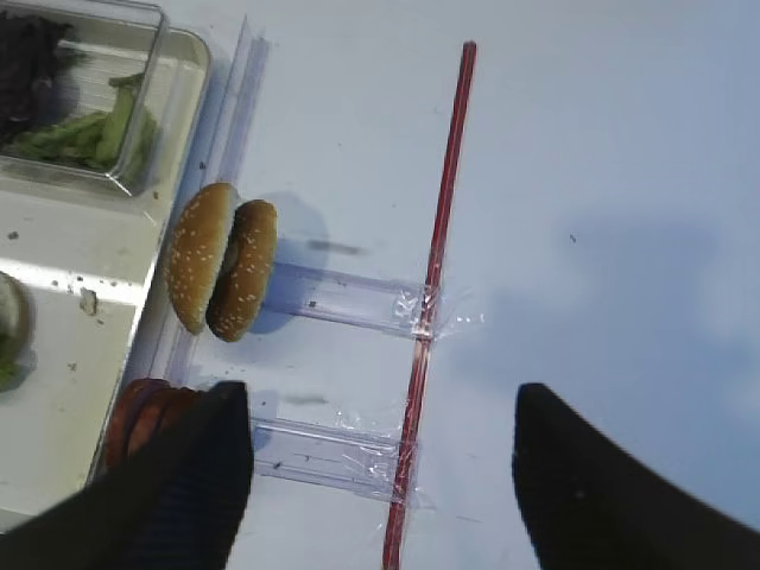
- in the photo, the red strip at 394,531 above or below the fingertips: below
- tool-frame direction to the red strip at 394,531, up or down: down
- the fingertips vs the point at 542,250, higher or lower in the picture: lower
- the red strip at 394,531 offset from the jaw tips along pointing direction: 7 in
